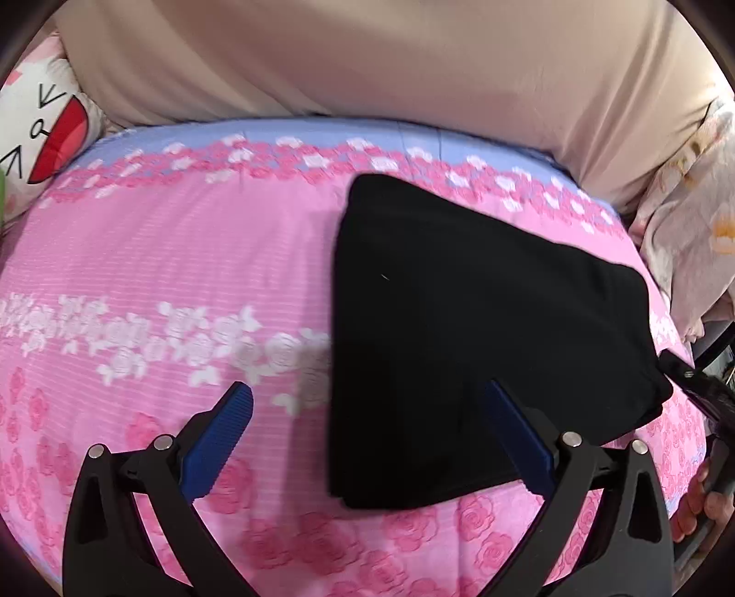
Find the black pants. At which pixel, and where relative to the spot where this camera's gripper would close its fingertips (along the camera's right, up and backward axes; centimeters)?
(464, 330), offset (6.6, 1.5, -4.8)

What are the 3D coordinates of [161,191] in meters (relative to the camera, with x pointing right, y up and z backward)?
(-0.245, 0.132, -0.258)

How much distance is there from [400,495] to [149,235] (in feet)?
0.984

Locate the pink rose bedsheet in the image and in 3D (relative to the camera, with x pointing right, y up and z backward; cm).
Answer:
(183, 257), at (-15.7, 3.7, -20.6)

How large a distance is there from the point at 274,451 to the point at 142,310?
148mm

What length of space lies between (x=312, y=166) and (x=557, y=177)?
492 mm

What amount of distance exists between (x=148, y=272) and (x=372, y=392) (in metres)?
0.209

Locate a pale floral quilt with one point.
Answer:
(688, 239)

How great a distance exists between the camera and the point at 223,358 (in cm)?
16.5

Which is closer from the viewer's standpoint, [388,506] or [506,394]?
[506,394]

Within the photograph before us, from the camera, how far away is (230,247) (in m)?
0.221

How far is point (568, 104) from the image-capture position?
302mm

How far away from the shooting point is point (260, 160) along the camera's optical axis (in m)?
0.312

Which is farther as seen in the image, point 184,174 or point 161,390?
point 184,174

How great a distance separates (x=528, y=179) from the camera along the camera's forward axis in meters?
0.408

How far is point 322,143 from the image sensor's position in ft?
1.174

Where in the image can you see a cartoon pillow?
(42, 133)

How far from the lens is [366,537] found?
115 millimetres

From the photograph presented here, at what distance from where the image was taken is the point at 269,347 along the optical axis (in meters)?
0.176

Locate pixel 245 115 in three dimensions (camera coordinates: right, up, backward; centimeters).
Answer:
(-20.2, 31.4, -37.3)
